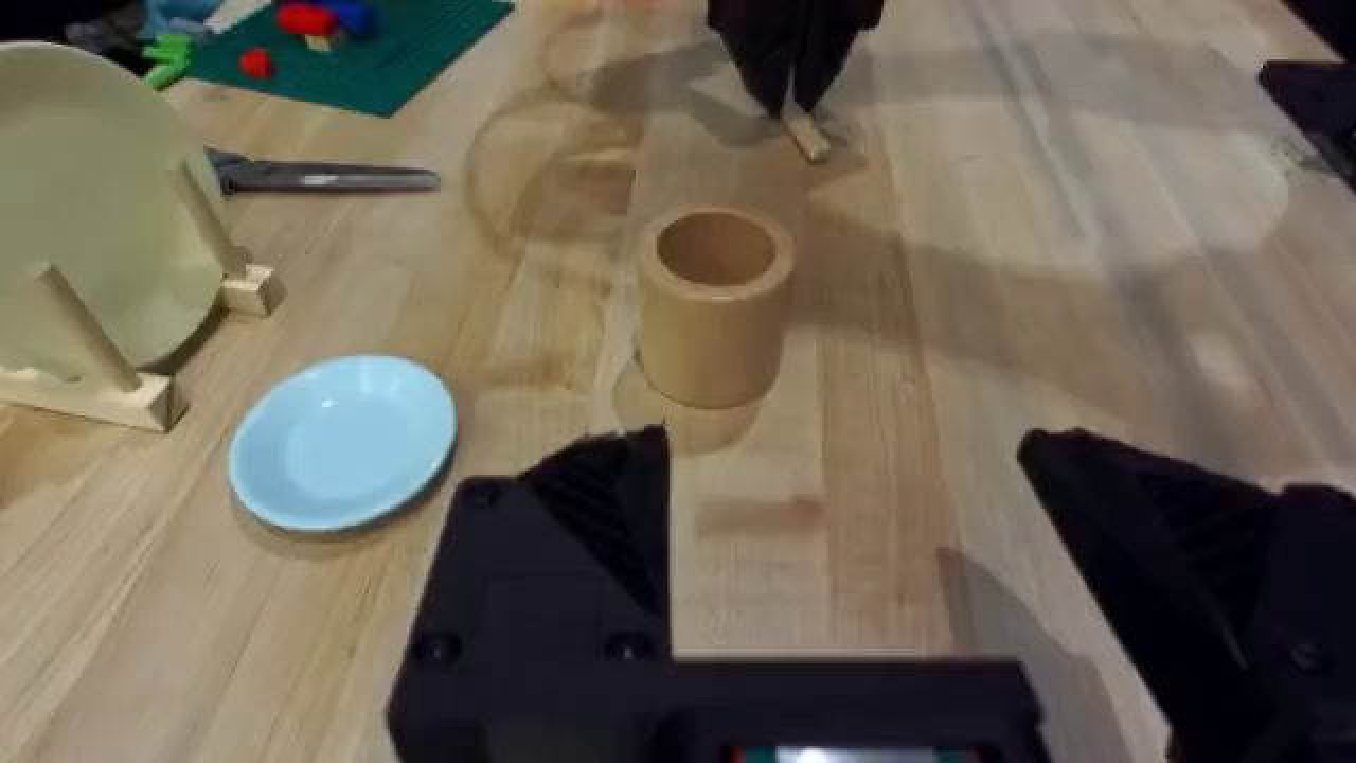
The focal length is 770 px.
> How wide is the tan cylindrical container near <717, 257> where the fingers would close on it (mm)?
54
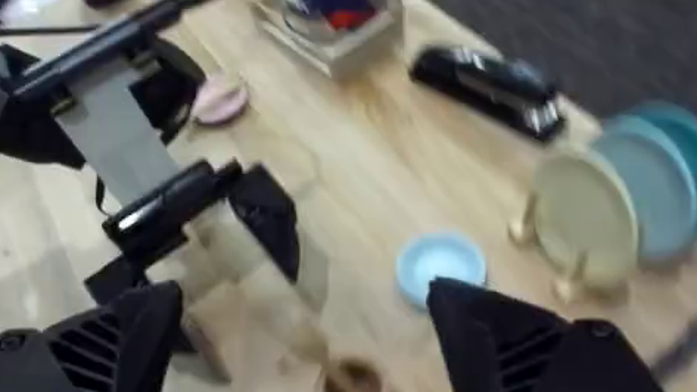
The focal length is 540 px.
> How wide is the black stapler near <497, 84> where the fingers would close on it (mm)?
57
